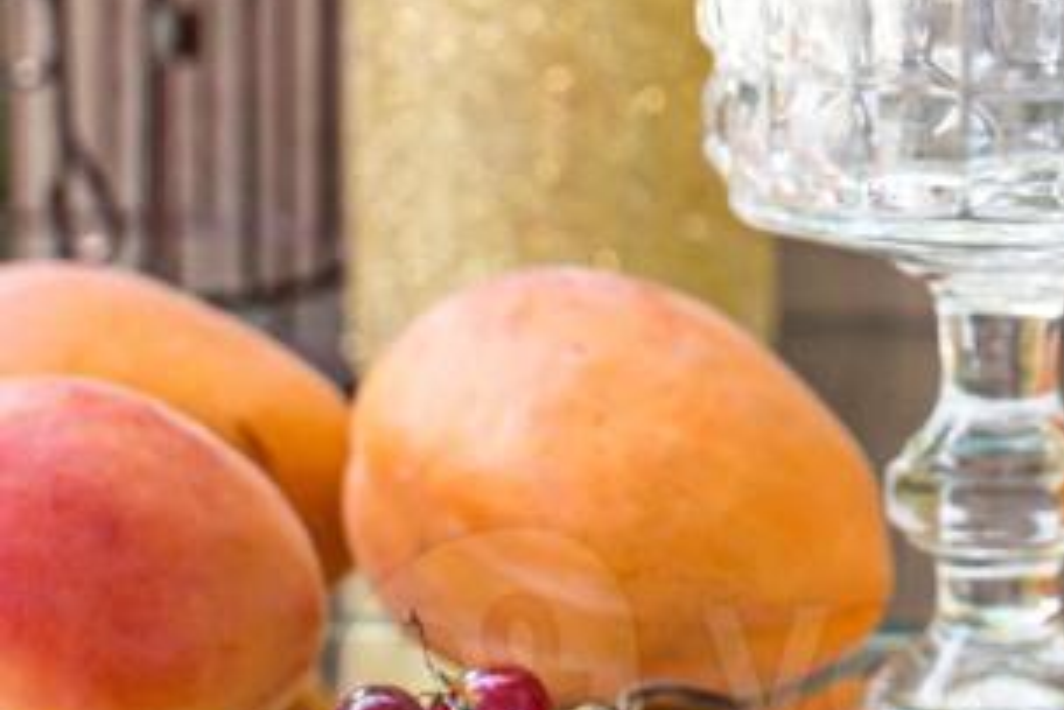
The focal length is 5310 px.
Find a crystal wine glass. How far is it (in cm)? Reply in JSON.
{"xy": [1006, 78], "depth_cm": 56.8}
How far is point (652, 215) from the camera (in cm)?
71.9
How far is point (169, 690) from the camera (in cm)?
56.0
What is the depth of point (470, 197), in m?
0.715
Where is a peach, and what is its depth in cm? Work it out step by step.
Location: (614, 487)
Endpoints: (355, 410), (887, 578)
Size in pixels = sqrt((887 - 355)**2 + (578 - 410)**2) = 558 px
True size ~ 6.2 cm
Depth = focal length * true size / size in pixels = 5310 * 6.2 / 558 = 59.0 cm
